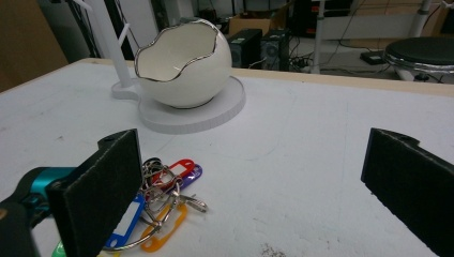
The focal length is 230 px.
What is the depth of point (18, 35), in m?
1.48
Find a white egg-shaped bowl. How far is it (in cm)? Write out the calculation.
Position in the image: (194, 80)
Opposite edges: (140, 81), (229, 51)
Size in the image = √((229 - 140)² + (81 - 51)²) = 94 px
Physical size ≈ 12.2 cm
Depth = focal length · physical size / size in the image = 230 · 12.2 / 94 = 29.9 cm
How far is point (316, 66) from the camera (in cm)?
175.3
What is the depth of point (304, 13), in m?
2.58
